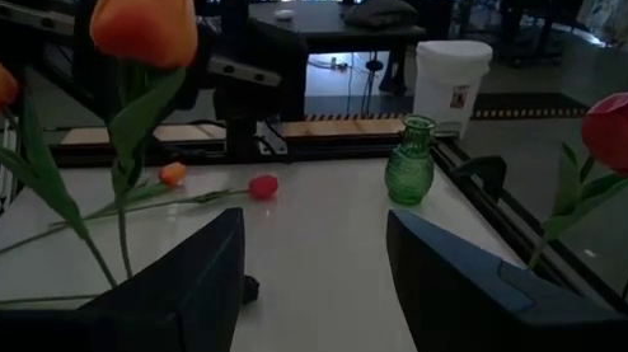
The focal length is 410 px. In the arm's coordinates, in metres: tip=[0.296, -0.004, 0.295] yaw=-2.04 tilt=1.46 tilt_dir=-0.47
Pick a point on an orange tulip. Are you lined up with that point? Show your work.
Orange tulip: pixel (143, 19)
Where the gripper would land if lowered vertically: below the image
Offset right in the image ≈ -0.053 m
Offset up in the image ≈ 0.044 m
Image right, in the arm's axes = (cos(yaw), sin(yaw)) = (cos(-2.04), sin(-2.04)) = (-0.452, -0.892)
Image up, in the arm's axes = (-sin(yaw), cos(yaw)) = (0.892, -0.452)
Move = offset right × image right + offset up × image up = -0.053 × (-0.452, -0.892) + 0.044 × (0.892, -0.452) = (0.063, 0.027) m
Goal = tip + move = (0.296, -0.004) + (0.063, 0.027) = (0.359, 0.023) m
Distance to move = √(0.063² + 0.027²) = 0.069 m
Lined up (within 0.02 m)? 0.069 ≥ 0.02, so no
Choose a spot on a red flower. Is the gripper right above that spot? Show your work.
Red flower: pixel (623, 128)
Where the gripper would land if lowered vertically: below the image
Offset right in the image ≈ 0.156 m
Offset up in the image ≈ 0.093 m
Image right, in the arm's axes = (cos(yaw), sin(yaw)) = (cos(-2.04), sin(-2.04)) = (-0.452, -0.892)
Image up, in the arm's axes = (-sin(yaw), cos(yaw)) = (0.892, -0.452)
Move = offset right × image right + offset up × image up = 0.156 × (-0.452, -0.892) + 0.093 × (0.892, -0.452) = (0.012, -0.181) m
Goal = tip + move = (0.296, -0.004) + (0.012, -0.181) = (0.308, -0.185) m
Distance to move = √(0.012² + (-0.181)²) = 0.181 m
Lined up (within 0.02 m)? 0.181 ≥ 0.02, so no
